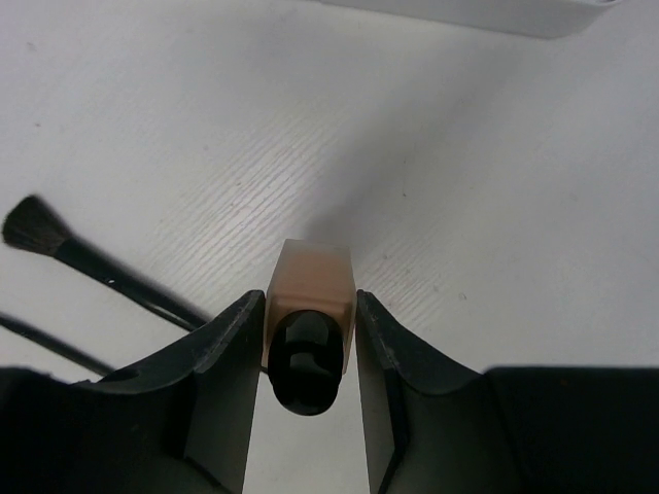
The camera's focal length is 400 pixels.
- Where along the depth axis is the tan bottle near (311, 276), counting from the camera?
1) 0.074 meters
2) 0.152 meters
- 2)
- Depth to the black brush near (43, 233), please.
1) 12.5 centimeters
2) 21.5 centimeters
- 2)
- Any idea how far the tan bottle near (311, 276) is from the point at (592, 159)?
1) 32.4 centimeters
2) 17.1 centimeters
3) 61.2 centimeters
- 2)
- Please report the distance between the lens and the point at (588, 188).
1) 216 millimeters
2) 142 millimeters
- 1)
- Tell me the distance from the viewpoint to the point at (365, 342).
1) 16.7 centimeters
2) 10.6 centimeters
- 2)
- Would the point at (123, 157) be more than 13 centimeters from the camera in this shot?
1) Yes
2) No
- 1)
